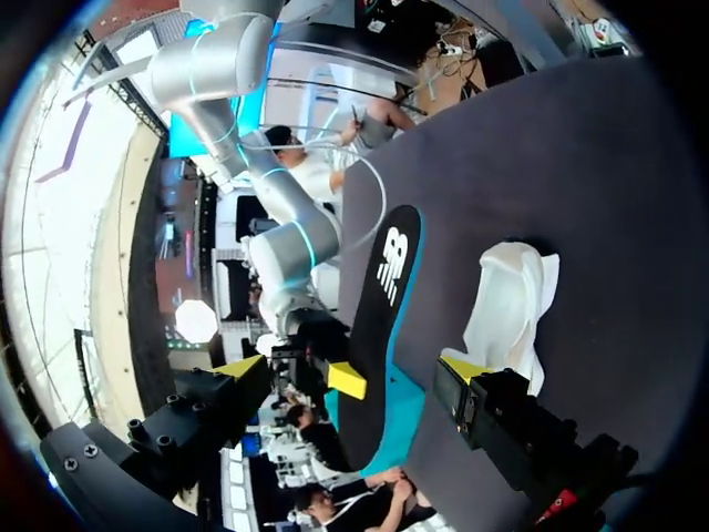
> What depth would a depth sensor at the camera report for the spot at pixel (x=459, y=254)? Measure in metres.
0.41
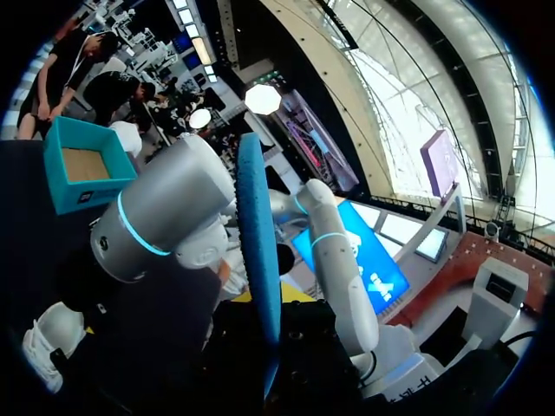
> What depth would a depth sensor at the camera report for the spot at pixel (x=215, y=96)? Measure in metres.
5.39
